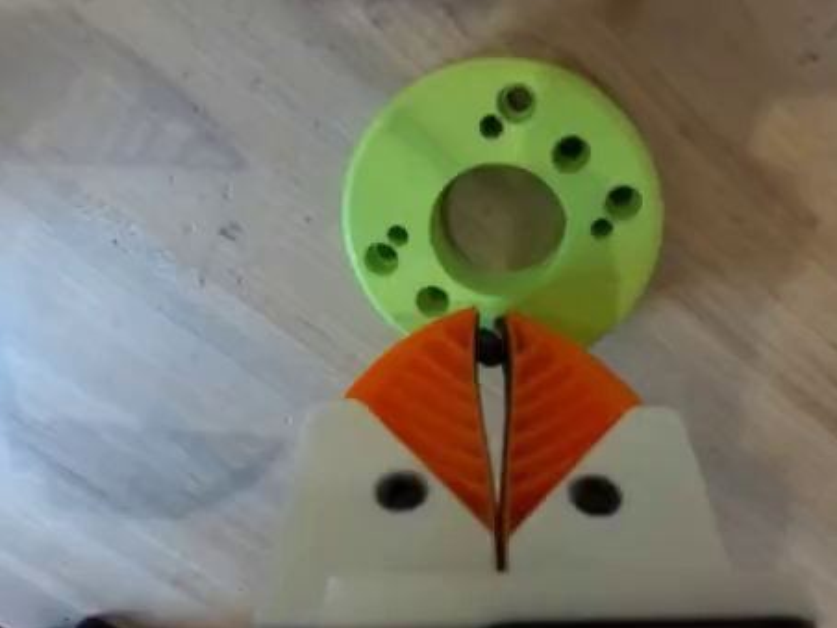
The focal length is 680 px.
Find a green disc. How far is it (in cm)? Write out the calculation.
Pixel: (499, 110)
Edge pixels: (344, 187), (662, 207)
Apparent size = √((662 − 344)² + (207 − 187)²) = 319 px
True size ≈ 9.3 cm
Depth = focal length × true size ÷ apparent size = 680 × 9.3 ÷ 319 = 19.8 cm
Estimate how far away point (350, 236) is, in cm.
19.5
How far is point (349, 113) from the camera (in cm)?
20.3
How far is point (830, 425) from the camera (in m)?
0.23
